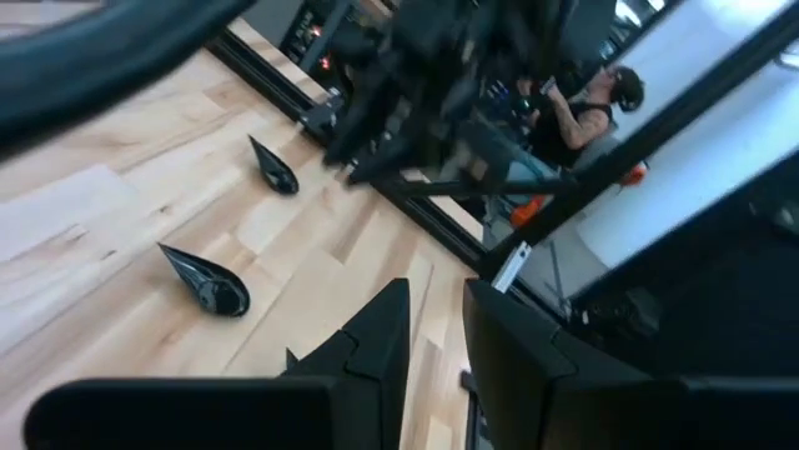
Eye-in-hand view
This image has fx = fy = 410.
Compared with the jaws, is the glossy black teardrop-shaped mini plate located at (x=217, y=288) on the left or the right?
left
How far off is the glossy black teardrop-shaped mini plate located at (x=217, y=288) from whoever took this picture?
about 0.386 meters
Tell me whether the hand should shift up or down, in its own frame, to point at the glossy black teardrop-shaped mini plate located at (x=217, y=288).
down
